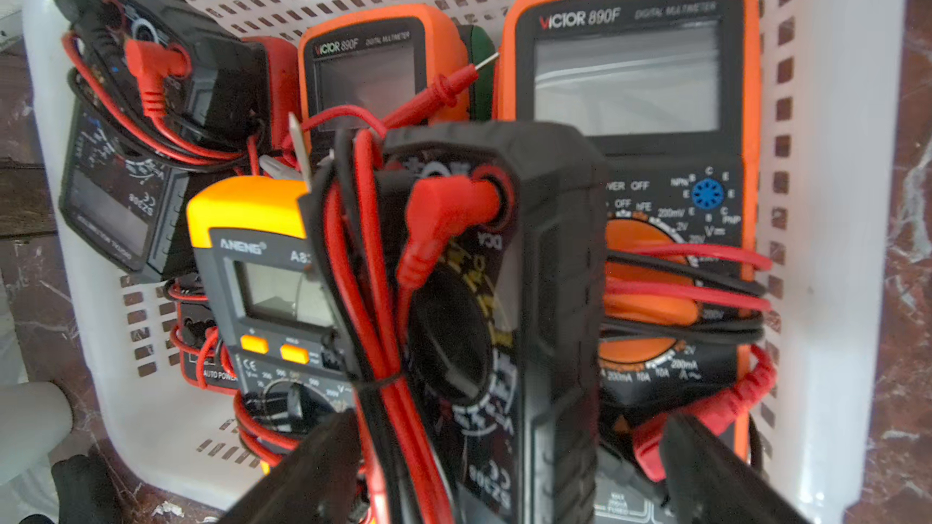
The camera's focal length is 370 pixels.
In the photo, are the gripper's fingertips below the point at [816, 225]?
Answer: yes
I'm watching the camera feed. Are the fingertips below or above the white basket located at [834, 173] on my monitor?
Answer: below
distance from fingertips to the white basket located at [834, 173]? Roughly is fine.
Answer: approximately 11 centimetres
